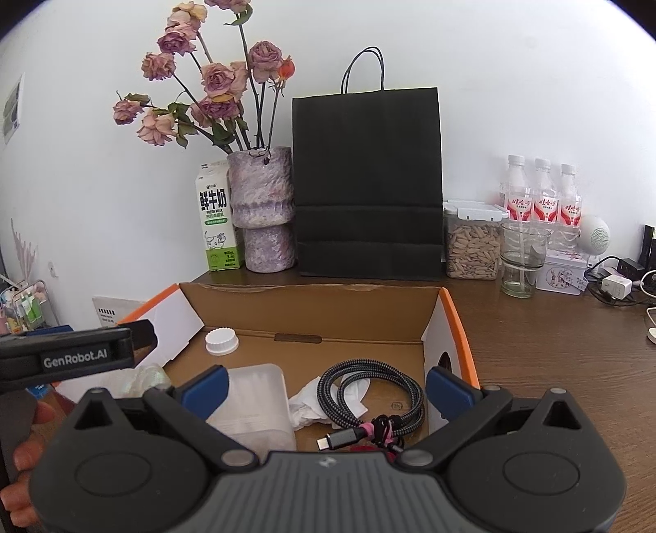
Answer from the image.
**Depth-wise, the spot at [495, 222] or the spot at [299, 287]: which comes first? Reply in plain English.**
The nearer one is the spot at [299, 287].

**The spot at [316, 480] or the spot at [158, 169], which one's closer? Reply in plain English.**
Pretty sure it's the spot at [316, 480].

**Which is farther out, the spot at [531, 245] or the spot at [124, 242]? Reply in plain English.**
The spot at [124, 242] lies farther out.

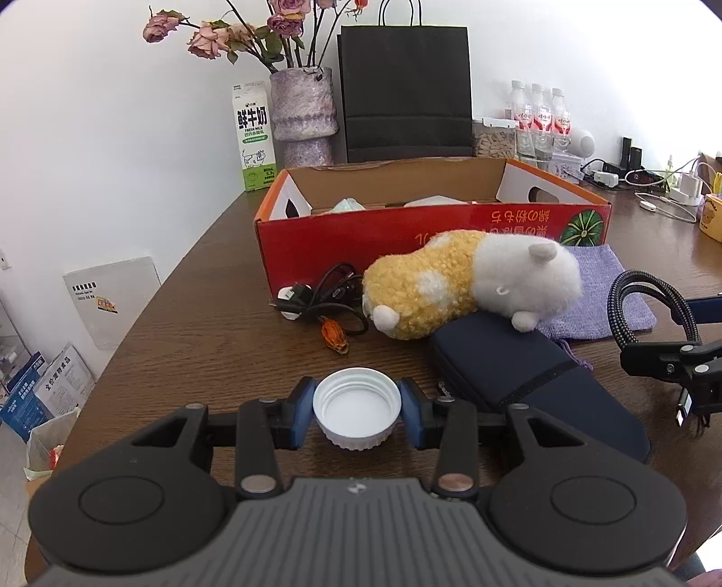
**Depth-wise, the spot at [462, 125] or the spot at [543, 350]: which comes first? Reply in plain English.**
The nearer one is the spot at [543, 350].

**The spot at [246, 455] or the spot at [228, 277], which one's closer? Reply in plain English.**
Pretty sure it's the spot at [246, 455].

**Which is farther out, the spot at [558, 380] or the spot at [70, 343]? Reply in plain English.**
The spot at [70, 343] lies farther out.

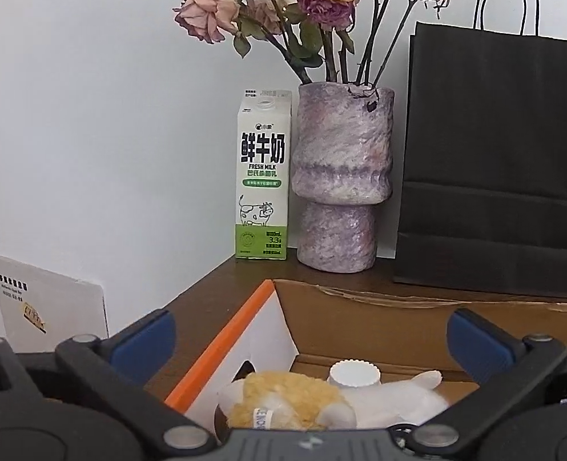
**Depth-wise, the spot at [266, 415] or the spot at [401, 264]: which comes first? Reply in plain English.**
The nearer one is the spot at [266, 415].

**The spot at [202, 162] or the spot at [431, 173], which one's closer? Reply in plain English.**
Pretty sure it's the spot at [431, 173].

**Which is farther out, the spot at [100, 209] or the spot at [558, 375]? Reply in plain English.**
The spot at [100, 209] lies farther out.

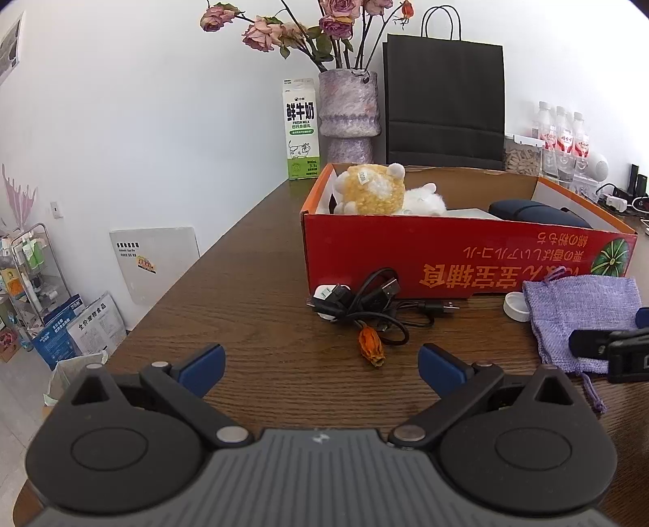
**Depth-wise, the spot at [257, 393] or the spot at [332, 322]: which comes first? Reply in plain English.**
The nearer one is the spot at [257, 393].

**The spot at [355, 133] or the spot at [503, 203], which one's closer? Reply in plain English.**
Pretty sure it's the spot at [503, 203].

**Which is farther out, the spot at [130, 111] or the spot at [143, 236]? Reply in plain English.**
The spot at [143, 236] lies farther out.

